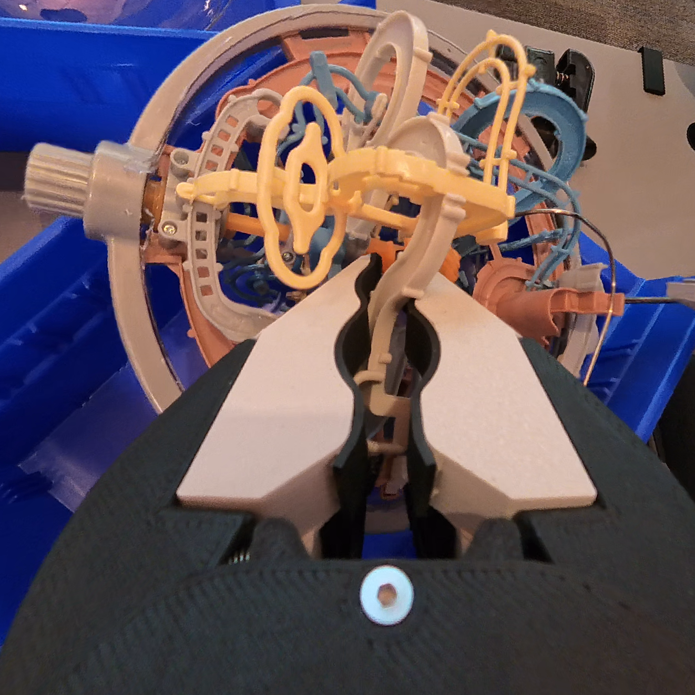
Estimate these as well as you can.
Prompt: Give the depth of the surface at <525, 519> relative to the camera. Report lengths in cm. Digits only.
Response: 6.2

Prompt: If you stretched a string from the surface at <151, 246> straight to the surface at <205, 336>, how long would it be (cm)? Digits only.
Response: 3.2

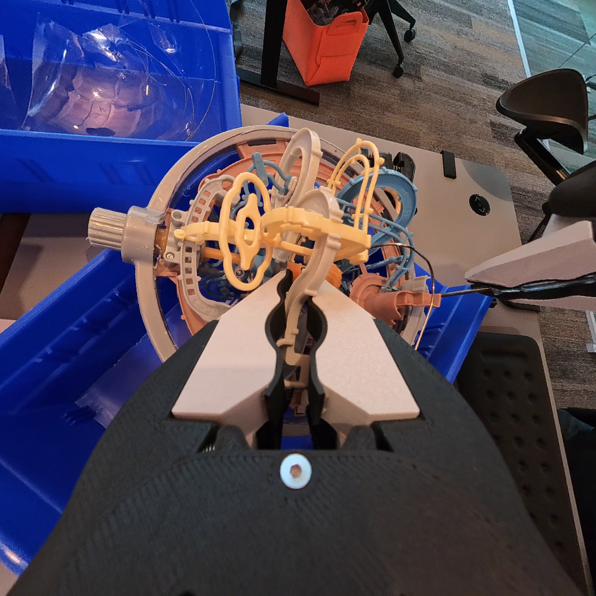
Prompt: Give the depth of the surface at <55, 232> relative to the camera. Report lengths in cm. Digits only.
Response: 23.1

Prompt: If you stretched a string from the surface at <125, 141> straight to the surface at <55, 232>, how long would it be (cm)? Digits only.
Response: 14.1

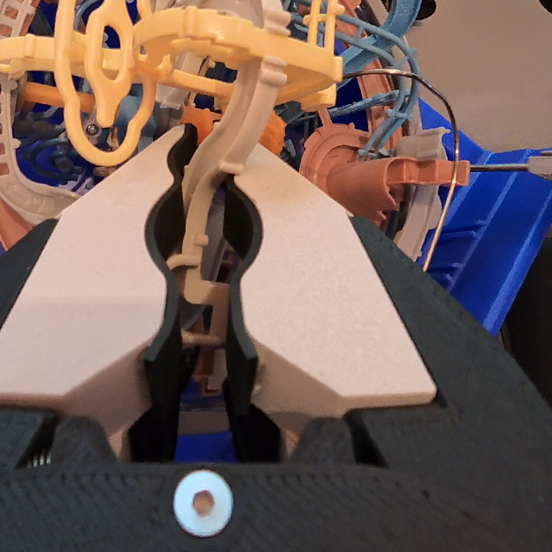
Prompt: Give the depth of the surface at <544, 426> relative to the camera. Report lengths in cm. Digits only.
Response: 7.1

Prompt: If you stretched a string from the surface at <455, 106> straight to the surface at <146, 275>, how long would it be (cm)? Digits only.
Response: 29.6

